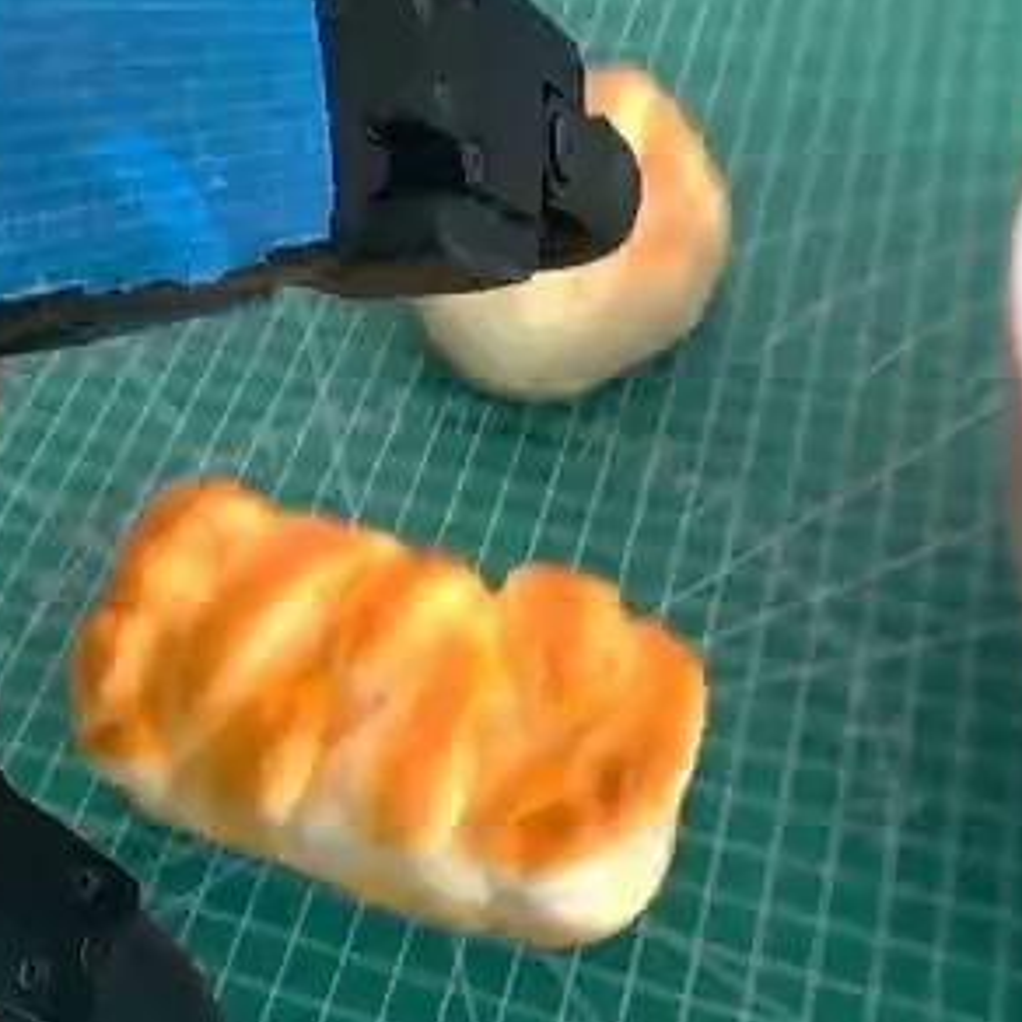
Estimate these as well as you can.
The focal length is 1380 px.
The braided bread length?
10.5 centimetres

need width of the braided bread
5.9 centimetres

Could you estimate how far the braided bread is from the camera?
21.7 centimetres

